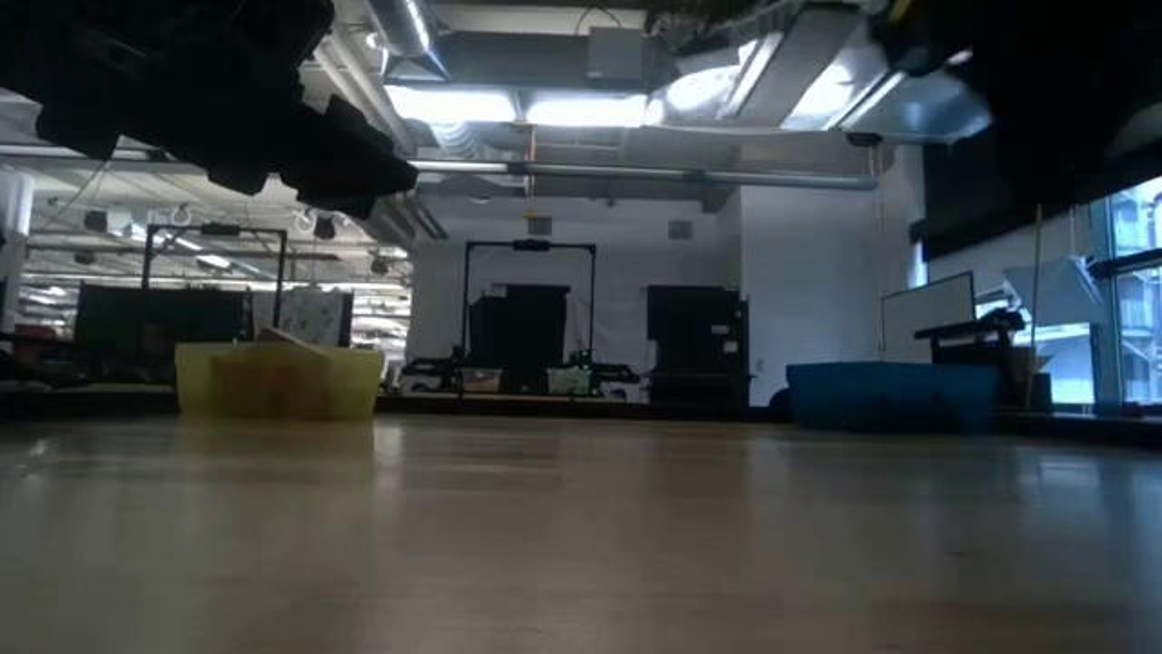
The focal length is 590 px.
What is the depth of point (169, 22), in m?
0.28
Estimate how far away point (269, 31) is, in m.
0.30
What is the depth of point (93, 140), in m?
0.34
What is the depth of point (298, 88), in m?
0.32
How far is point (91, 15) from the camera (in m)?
0.23
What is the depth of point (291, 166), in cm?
25.6
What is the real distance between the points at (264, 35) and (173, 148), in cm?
9.0
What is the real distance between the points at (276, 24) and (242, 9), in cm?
1.9
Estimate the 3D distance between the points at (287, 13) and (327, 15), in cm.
2.1
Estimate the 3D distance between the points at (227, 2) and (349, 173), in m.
0.09
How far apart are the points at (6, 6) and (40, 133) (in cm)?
6.2
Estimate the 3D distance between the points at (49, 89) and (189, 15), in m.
0.09
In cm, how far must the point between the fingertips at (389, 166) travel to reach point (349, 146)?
2.1
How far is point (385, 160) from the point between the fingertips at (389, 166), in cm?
2.1
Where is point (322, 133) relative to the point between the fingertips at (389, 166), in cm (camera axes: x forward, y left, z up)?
-1.7, 2.3, 0.9
